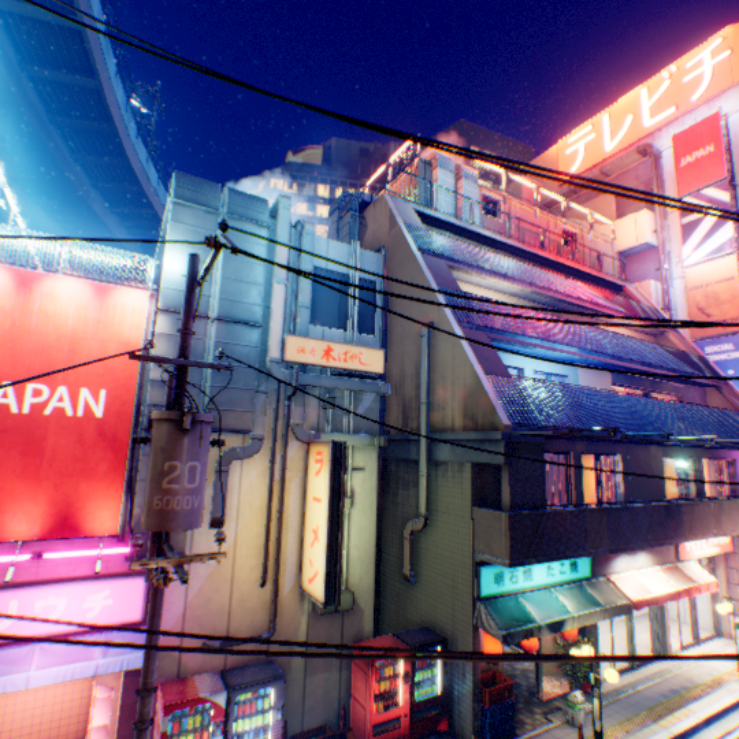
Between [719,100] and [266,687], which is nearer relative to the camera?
[266,687]

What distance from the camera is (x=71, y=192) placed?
97.1 feet

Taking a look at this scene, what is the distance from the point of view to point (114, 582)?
8.97m

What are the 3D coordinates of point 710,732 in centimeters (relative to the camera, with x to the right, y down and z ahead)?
(884, 940, 1113)

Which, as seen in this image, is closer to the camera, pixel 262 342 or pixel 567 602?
pixel 262 342

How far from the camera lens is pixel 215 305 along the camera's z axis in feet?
33.4

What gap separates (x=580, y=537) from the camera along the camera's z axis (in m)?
11.2

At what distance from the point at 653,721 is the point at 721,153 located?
29.0m

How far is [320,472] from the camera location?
388 inches

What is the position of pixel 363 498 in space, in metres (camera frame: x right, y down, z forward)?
(-0.17, 3.40, 11.54)

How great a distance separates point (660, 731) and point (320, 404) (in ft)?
38.9

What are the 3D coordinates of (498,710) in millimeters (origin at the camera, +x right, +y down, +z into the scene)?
(3112, 8220, 10439)

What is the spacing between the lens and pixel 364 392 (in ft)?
38.3

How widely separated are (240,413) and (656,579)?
1401cm

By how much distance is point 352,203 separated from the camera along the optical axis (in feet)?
59.7

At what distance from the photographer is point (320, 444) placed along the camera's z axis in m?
10.1

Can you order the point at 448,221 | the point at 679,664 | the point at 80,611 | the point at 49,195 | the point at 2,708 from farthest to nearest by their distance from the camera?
1. the point at 49,195
2. the point at 448,221
3. the point at 679,664
4. the point at 2,708
5. the point at 80,611

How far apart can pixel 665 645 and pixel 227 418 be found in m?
16.5

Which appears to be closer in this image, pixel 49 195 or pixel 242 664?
pixel 242 664

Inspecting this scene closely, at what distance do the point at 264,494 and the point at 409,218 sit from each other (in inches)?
467

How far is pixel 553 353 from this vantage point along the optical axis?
49.8 ft

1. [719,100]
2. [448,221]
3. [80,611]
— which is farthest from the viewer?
[719,100]

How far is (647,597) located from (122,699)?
13.8m
